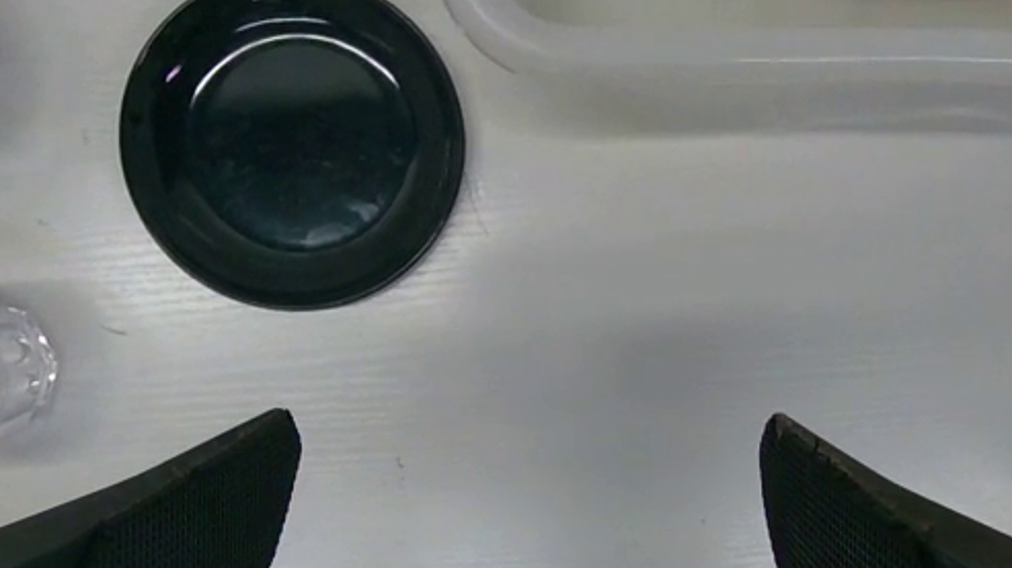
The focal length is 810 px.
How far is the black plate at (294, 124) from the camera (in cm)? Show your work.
True span ~ 14.8 cm
Opposite edges: (122, 140), (462, 140)
Apparent span = 462 - 122 = 340 px
Distance = focal length * true span / apparent span = 810 * 14.8 / 340 = 35.3 cm
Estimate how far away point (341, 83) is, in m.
0.36
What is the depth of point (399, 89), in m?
0.37
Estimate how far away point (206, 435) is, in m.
0.38
